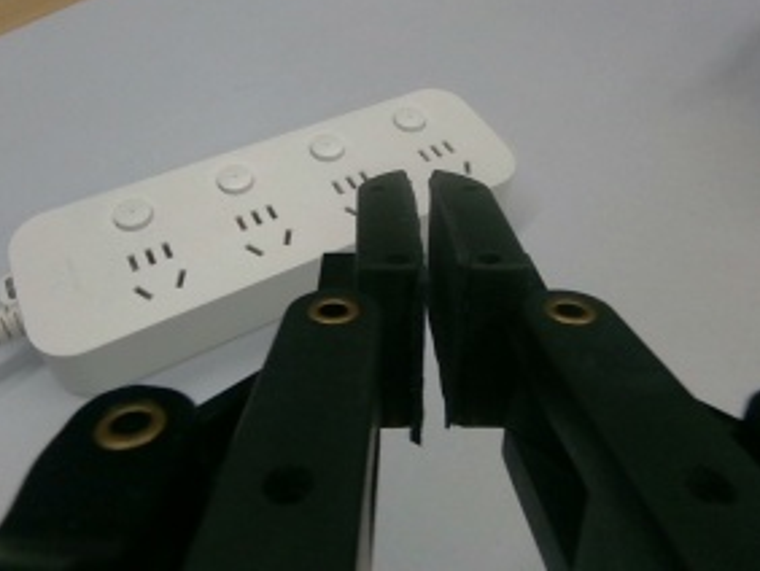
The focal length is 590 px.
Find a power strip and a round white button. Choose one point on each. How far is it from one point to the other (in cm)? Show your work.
Power strip: at (165, 265), depth ≈ 21.8 cm
Round white button: at (133, 214), depth ≈ 22.8 cm
Difference across the image ≈ 2.6 cm
Depth difference = 22.8 − 21.8 = 1.0 cm
Straight-line distance = √(difference across the image² + depth difference²) = √(2.6² + 1.0²) = 2.8 cm
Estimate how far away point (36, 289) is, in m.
0.21
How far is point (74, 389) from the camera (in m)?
0.21
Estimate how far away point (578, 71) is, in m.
0.35
